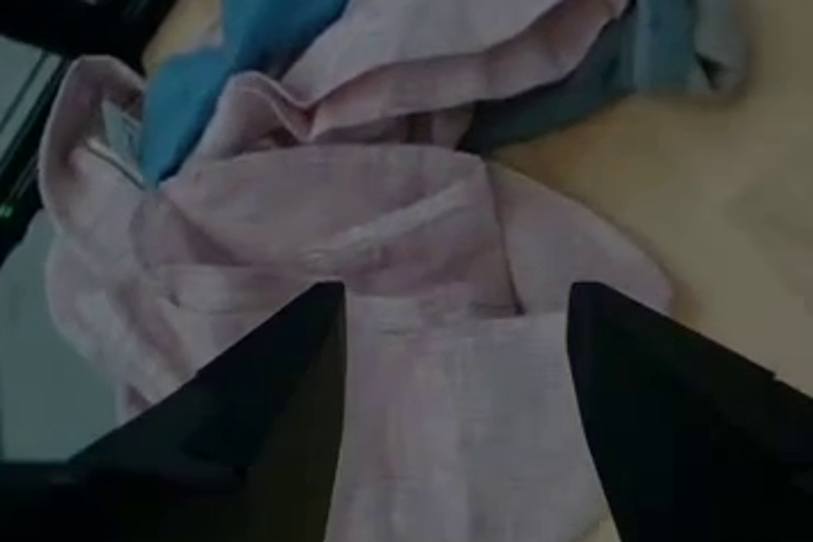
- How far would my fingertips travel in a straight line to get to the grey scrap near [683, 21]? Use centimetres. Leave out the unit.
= 17.6
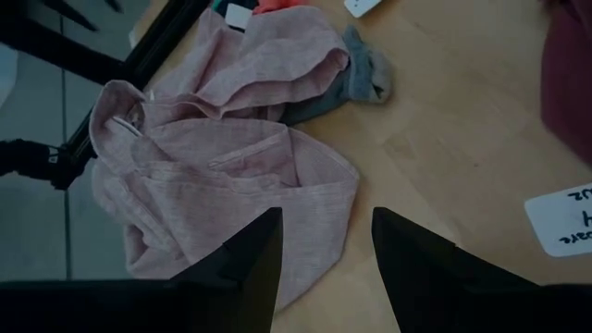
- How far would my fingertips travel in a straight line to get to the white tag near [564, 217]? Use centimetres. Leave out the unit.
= 15.8
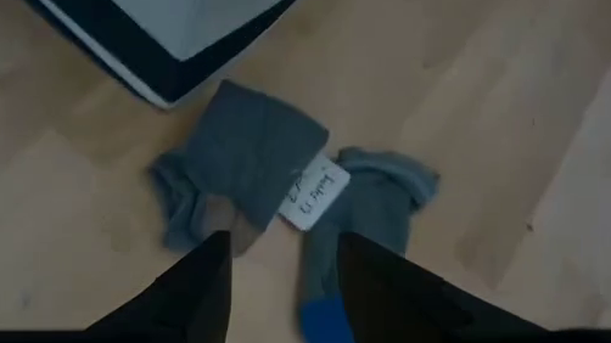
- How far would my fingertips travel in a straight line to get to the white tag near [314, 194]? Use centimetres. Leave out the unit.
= 14.9
